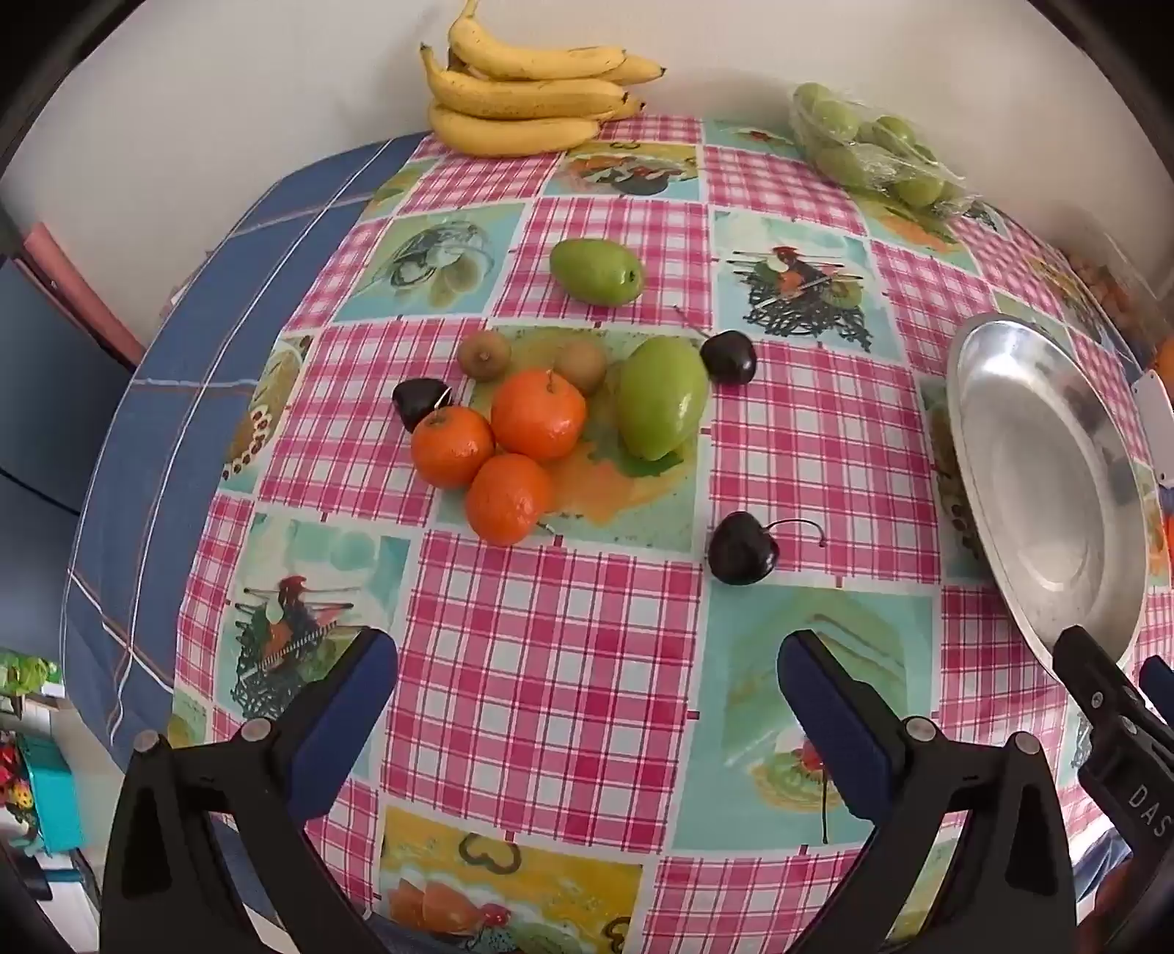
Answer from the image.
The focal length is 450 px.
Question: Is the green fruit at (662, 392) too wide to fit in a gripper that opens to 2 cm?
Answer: yes

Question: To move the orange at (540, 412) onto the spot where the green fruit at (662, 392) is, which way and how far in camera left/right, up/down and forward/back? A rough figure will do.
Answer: right 5 cm; up 1 cm; back 0 cm

